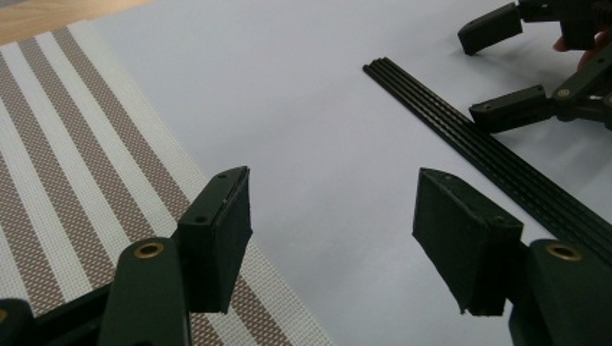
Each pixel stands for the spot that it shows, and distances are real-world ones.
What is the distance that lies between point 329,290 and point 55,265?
0.430 feet

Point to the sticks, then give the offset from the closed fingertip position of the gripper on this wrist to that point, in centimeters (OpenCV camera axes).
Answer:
[477, 144], offset (10.0, -2.6, 8.7)

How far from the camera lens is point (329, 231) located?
0.167 meters

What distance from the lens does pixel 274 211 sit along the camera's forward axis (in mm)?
171

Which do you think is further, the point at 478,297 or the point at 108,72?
the point at 108,72

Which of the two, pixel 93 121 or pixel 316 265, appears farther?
pixel 93 121

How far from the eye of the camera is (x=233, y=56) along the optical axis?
0.234m

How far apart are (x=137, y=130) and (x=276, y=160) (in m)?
0.088

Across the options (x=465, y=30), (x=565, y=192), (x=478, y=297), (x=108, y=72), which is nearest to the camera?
(x=478, y=297)

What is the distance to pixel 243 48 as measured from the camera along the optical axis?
0.786 ft

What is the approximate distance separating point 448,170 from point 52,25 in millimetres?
343

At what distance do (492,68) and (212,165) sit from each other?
228mm

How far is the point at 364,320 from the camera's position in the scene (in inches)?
5.69

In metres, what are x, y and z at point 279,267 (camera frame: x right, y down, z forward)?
(-0.013, 0.047, 0.155)

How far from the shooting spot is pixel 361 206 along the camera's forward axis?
6.92 inches

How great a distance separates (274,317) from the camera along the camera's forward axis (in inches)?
5.59

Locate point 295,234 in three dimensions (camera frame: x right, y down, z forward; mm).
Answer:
(-6, 32, 164)

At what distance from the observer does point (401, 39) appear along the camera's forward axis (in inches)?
10.24
